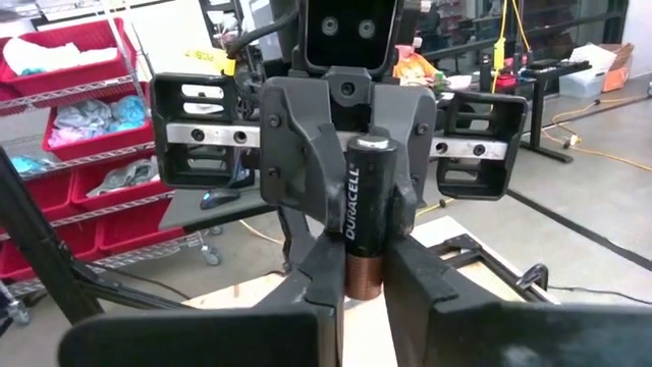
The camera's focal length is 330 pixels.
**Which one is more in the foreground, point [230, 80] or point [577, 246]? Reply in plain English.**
Point [230, 80] is closer to the camera.

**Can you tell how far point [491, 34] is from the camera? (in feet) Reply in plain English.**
11.8 ft.

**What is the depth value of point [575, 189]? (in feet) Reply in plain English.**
I'd estimate 7.8 ft.

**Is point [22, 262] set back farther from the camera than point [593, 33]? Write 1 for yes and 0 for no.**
0

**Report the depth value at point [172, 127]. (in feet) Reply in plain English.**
It's roughly 0.5 ft from the lens.

